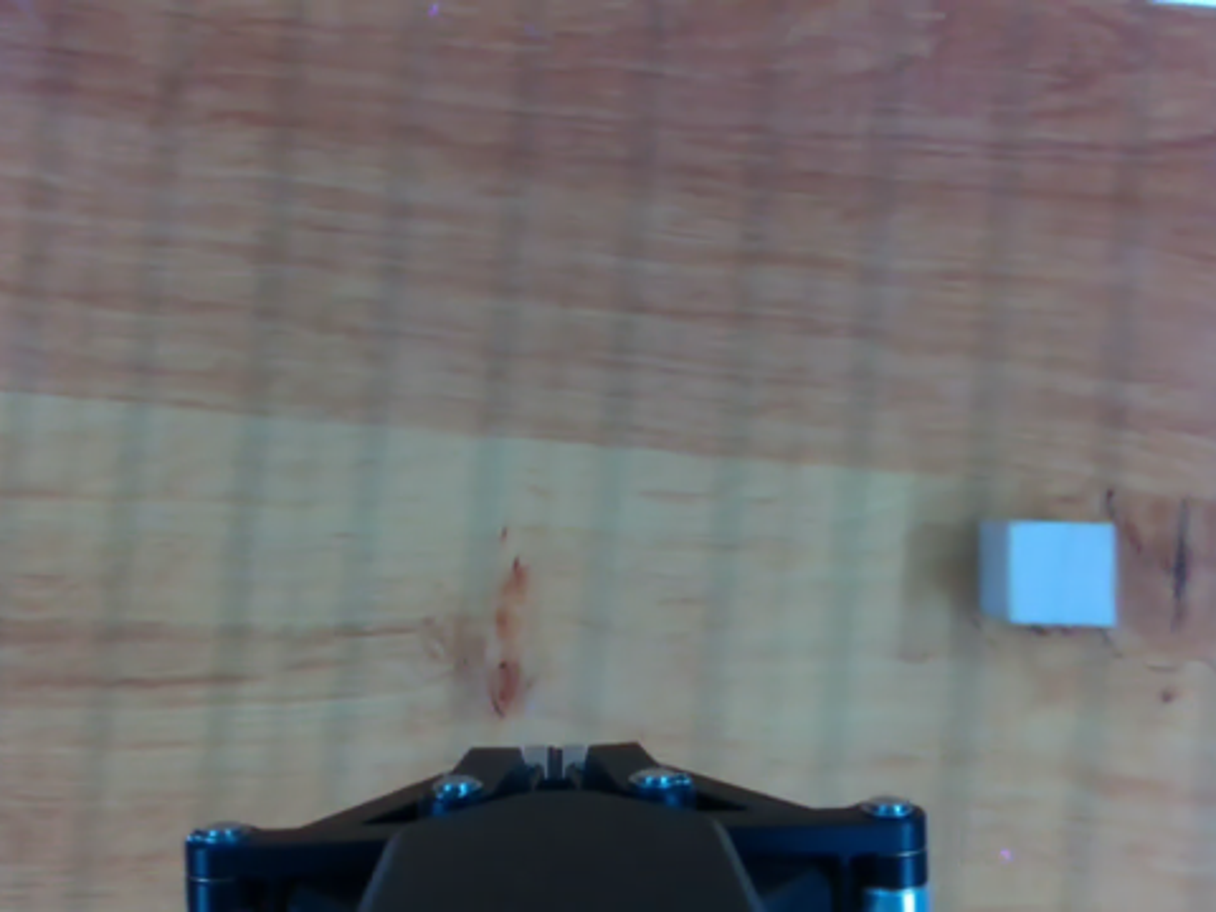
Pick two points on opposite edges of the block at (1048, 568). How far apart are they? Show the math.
Real span ≈ 3.0 cm
Opposite edges: (1048, 523), (1048, 624)
Apparent span = 624 - 523 = 101 px
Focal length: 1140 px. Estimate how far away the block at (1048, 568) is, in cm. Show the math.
Depth = focal length · real span / apparent span = 1140 · 3.0 / 101 = 33.9 cm
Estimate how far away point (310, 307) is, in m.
0.385
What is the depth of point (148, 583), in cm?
38.2
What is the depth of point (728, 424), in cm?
37.8
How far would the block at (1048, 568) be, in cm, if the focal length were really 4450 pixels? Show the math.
Depth = focal length · real span / apparent span = 4450 · 3.0 / 101 = 132.2 cm
